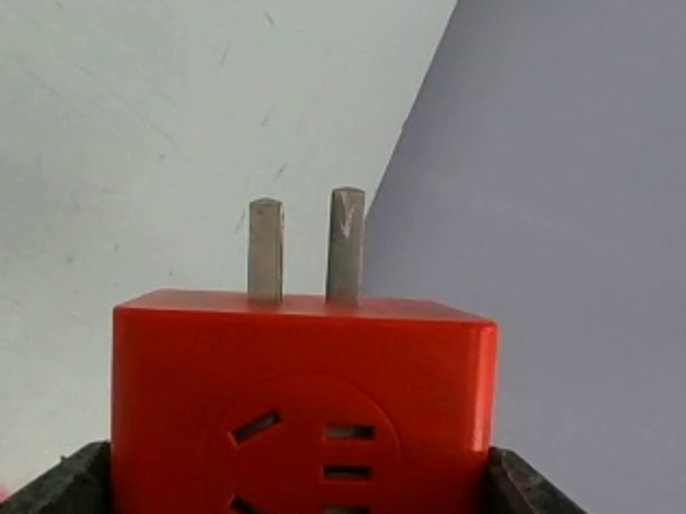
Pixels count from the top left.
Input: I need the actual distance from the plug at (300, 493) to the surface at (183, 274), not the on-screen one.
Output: Approx. 345 millimeters
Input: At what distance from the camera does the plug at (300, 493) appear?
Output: Approx. 126 millimeters
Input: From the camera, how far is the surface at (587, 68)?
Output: Approx. 717 millimeters
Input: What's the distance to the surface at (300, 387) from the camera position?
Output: Approx. 126 millimeters
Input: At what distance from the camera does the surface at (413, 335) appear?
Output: Approx. 127 millimeters
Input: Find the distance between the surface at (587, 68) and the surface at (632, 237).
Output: Approx. 146 millimeters
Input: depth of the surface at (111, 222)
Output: Approx. 391 millimeters
